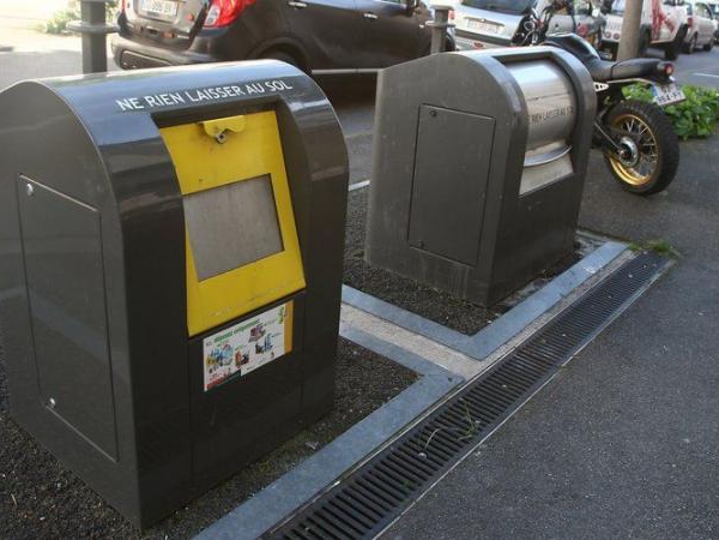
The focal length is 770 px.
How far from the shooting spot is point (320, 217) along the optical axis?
2827 millimetres

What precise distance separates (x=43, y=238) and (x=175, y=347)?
1.78 ft

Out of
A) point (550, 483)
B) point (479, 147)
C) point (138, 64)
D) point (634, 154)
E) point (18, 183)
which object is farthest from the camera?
point (138, 64)

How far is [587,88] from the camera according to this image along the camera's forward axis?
4756 mm

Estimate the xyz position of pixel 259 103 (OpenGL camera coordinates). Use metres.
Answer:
(-0.34, 0.56, -2.61)

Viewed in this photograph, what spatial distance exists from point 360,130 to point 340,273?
548cm

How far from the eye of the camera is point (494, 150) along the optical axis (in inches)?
158

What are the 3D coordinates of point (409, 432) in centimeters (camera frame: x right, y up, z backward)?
(21, -68, -322)

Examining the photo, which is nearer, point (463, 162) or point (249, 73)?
point (249, 73)

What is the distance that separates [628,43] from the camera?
969cm

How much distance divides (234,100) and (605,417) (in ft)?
7.11

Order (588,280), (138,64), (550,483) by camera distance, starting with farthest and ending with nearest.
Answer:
(138,64) → (588,280) → (550,483)

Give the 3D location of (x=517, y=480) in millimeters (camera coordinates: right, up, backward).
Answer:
(611, -815, -3000)

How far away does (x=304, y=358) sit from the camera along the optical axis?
3001mm

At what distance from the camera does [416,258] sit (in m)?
4.54

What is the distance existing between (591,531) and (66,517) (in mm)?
1825

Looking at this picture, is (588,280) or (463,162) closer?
(463,162)

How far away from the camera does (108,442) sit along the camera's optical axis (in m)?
2.49

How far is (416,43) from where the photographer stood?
1007cm

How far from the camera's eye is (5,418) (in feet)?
9.95

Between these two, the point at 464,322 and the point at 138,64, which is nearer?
the point at 464,322

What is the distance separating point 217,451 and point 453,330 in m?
1.72

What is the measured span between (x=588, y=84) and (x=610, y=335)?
1591mm
